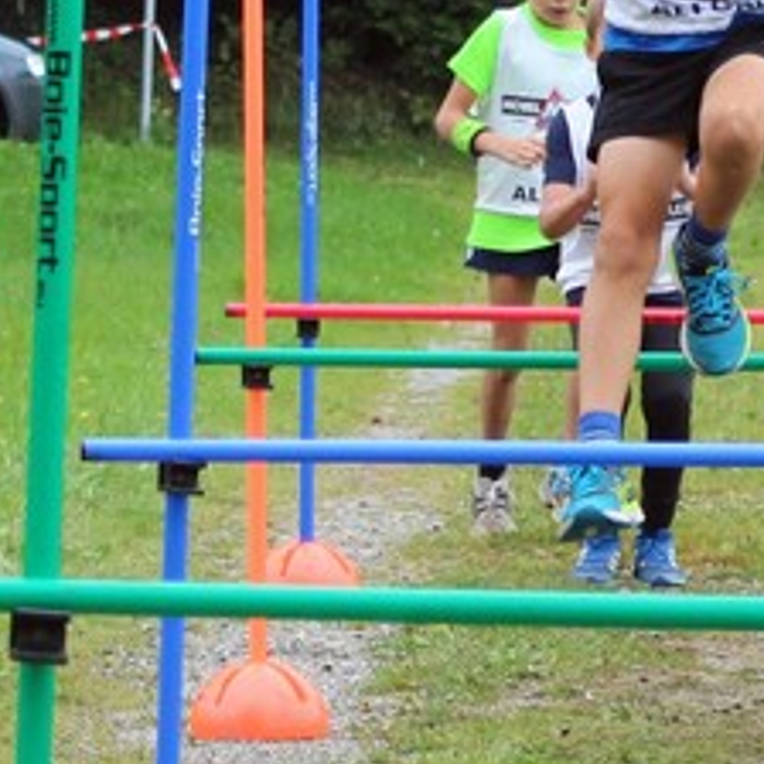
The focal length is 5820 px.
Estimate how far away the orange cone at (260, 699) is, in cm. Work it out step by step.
Opposite edges: (189, 711), (330, 711)
Physical span ≈ 27.3 cm
Apparent span = 330 - 189 = 141 px
Distance from the camera = focal length · physical span / apparent span = 5820 · 27.3 / 141 = 1126.9 cm
